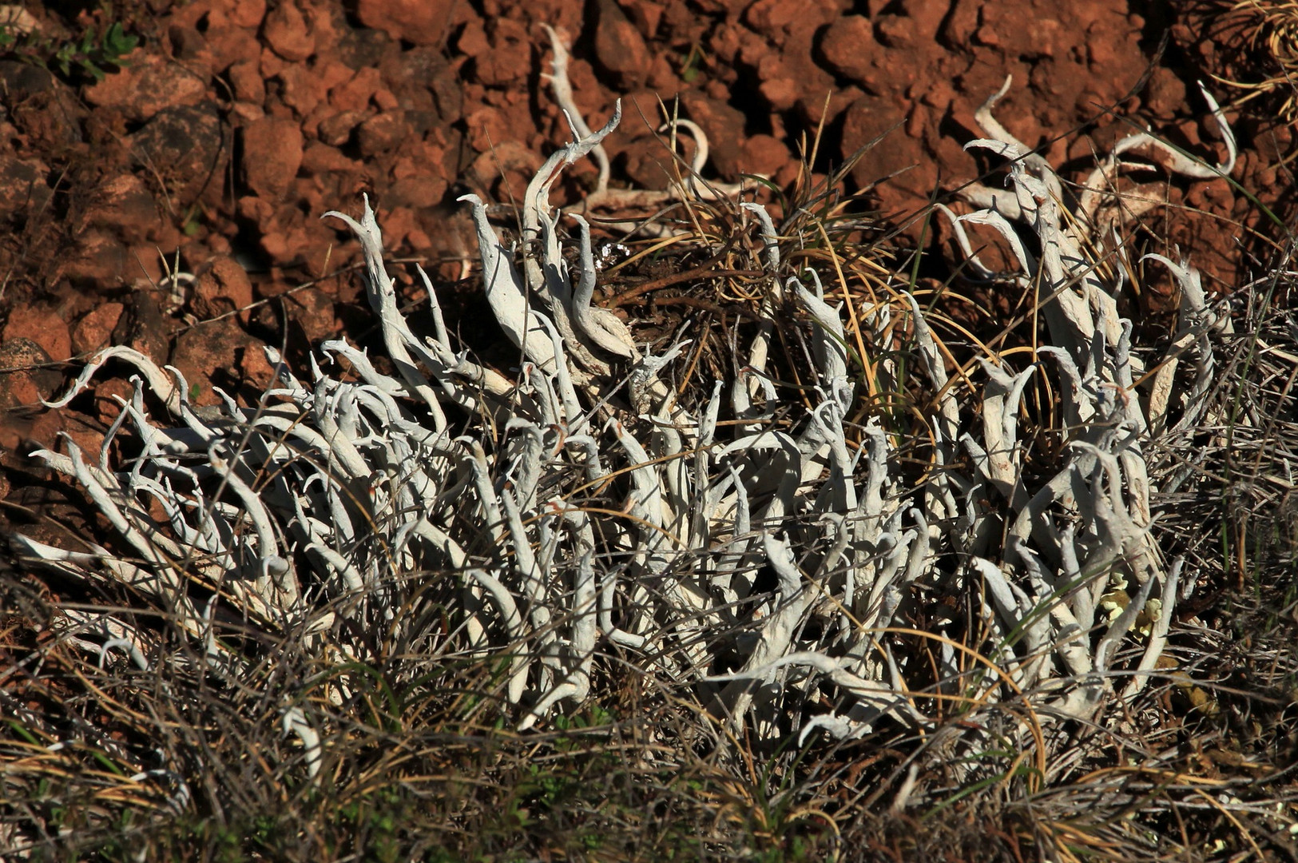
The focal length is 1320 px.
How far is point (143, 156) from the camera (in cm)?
16.1
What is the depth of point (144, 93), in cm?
16.4
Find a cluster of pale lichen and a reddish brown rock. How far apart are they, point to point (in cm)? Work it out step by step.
Cluster of pale lichen: at (670, 493), depth ≈ 13.6 cm
Reddish brown rock: at (148, 87), depth ≈ 16.4 cm
Offset across the image ≈ 8.1 cm
Depth offset = 16.4 - 13.6 = 2.8 cm
Straight-line distance = sqrt(offset across the image^2 + depth offset^2) = sqrt(8.1^2 + 2.8^2) = 8.6 cm
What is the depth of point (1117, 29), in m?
0.162
